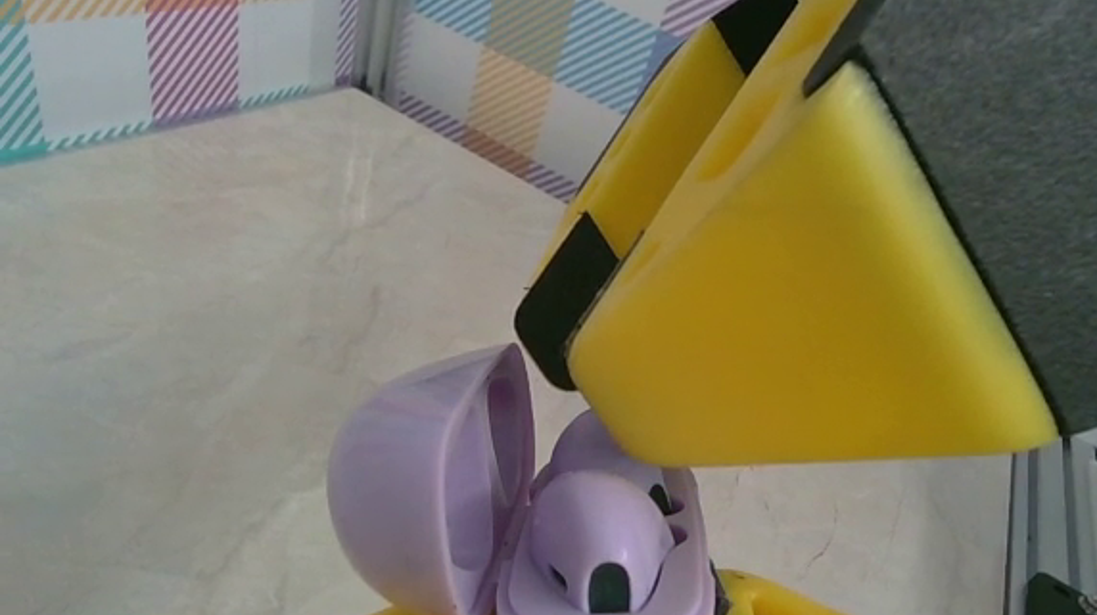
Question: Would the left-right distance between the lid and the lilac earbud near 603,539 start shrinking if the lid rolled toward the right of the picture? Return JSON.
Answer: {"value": "yes"}

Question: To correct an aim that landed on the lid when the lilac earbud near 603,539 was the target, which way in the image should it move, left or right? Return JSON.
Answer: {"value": "right"}

